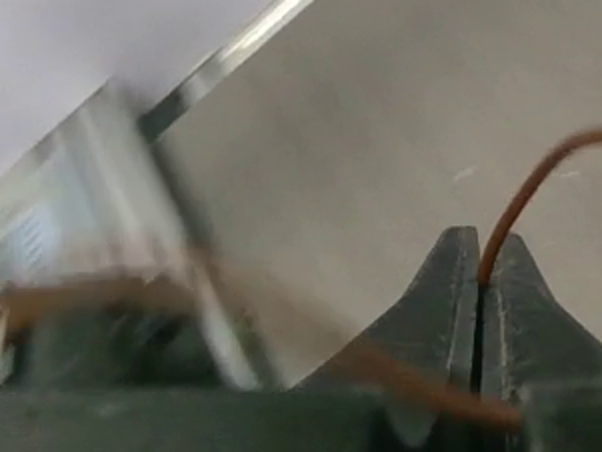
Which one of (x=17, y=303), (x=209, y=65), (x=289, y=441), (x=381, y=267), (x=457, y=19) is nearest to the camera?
(x=289, y=441)

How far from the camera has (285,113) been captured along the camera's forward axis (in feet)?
2.104

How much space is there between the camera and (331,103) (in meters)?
0.621

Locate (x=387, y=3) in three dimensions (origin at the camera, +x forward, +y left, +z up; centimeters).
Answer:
(62.5, -6.3, 16.3)

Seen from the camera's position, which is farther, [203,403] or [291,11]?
[291,11]

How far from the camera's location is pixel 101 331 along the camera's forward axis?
0.482 meters

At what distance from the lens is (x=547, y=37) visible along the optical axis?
1.747ft

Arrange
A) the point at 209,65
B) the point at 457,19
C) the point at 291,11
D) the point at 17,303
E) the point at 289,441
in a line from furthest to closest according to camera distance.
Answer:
the point at 209,65, the point at 291,11, the point at 457,19, the point at 17,303, the point at 289,441

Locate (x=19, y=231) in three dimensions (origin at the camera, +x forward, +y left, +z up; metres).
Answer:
(0.756, 0.217, -0.001)

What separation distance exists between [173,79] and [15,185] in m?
0.154

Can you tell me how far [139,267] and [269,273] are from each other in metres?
0.113

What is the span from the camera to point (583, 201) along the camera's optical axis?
1.564ft

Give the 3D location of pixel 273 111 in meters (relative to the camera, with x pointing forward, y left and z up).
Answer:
(0.650, 0.018, 0.085)

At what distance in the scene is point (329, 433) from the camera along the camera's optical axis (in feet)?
0.122

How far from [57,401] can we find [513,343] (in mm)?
63

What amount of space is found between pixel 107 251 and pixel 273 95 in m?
0.169

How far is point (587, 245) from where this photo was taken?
467 millimetres

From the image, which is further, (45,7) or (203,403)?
(45,7)

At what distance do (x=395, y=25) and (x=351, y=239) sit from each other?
0.534 feet

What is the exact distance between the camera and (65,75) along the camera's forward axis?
0.753m

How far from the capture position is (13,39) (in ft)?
2.343

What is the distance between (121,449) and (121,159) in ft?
2.306

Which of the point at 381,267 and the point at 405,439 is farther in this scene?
the point at 381,267
